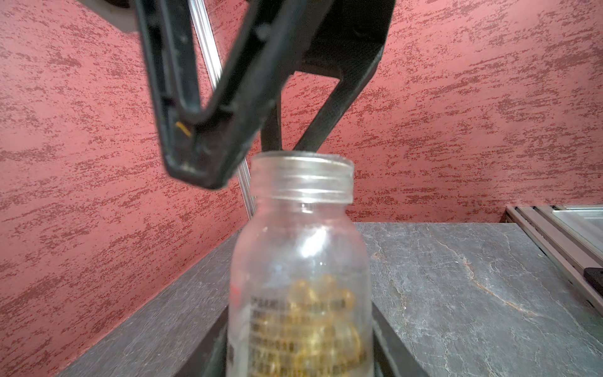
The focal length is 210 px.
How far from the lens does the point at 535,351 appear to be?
231 mm

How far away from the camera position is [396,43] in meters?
0.480

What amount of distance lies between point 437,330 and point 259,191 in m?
0.329

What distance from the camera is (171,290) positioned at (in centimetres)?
47.4

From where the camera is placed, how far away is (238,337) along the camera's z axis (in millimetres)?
61

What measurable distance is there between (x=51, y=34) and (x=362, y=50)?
56.4 cm

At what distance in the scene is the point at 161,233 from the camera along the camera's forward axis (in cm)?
51.7

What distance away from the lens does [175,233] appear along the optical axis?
54.6 cm

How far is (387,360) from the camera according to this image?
64 mm

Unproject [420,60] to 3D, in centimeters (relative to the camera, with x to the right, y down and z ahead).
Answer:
(27.0, -26.4, 47.2)

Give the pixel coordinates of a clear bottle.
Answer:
(303, 261)

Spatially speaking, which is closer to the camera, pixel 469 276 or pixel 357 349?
pixel 357 349

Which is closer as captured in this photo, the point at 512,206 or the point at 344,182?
the point at 344,182

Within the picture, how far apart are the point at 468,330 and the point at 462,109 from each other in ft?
1.360

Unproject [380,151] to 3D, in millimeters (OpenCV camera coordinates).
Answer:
(217, -89, 568)

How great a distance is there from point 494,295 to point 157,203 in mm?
664

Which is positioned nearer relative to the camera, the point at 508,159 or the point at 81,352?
the point at 81,352

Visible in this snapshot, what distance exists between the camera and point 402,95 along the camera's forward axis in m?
0.507
